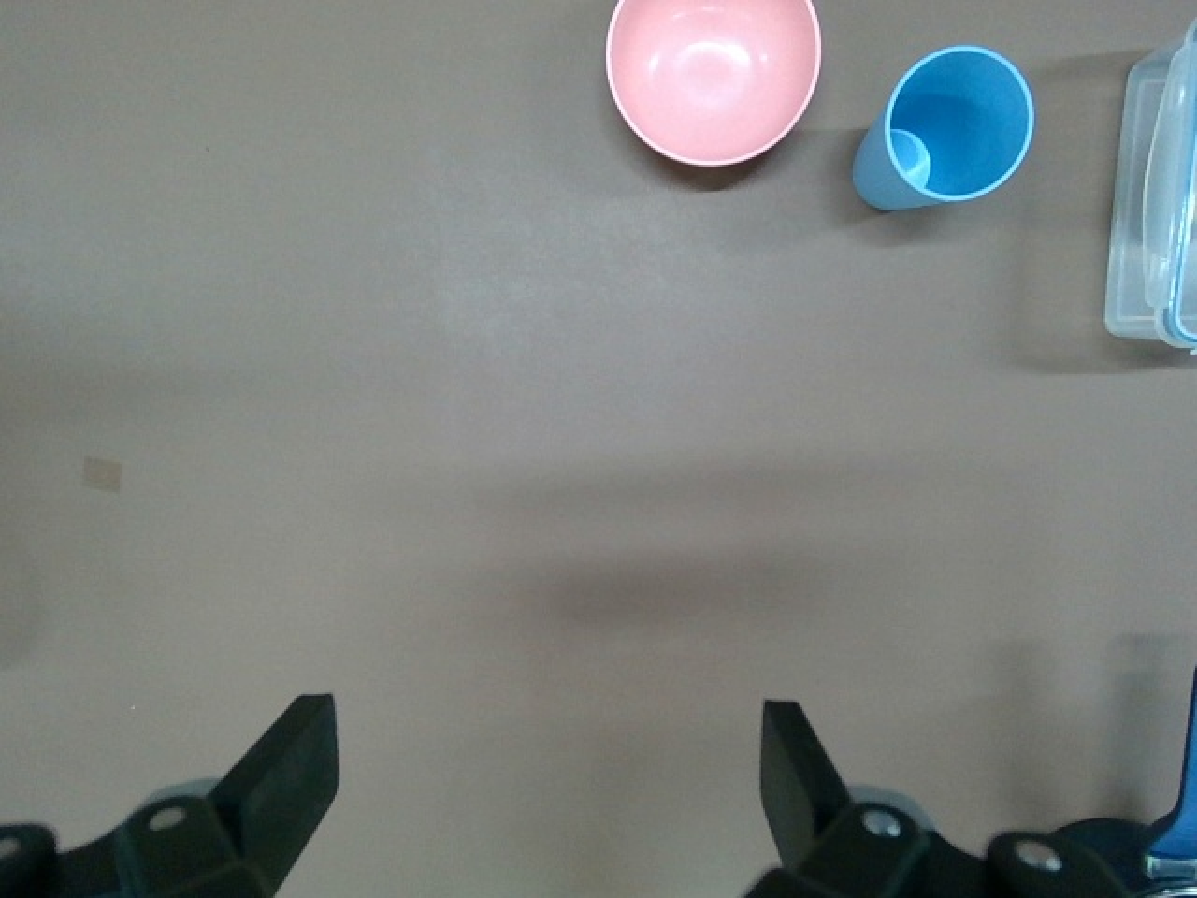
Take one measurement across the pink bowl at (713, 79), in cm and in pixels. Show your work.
True size ~ 13.0 cm
Opposite edges: (610, 83), (814, 83)
Size in the image = 814 - 610 = 204 px
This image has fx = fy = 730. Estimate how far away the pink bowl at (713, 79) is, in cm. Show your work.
Distance from the camera = focal length * true size / size in the image = 730 * 13.0 / 204 = 46.5 cm
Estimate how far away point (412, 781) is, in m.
0.589
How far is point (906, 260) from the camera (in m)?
0.518
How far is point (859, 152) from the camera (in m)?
0.490
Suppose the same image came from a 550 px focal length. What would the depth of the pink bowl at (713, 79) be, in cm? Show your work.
Distance from the camera = focal length * true size / size in the image = 550 * 13.0 / 204 = 35.0 cm
